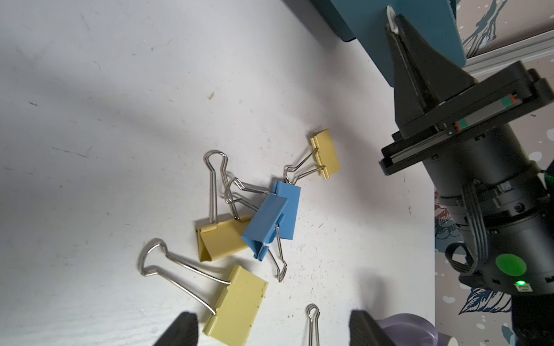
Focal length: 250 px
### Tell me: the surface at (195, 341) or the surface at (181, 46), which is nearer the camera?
the surface at (195, 341)

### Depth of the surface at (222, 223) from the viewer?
20 cm

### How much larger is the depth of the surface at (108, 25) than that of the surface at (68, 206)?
2 cm

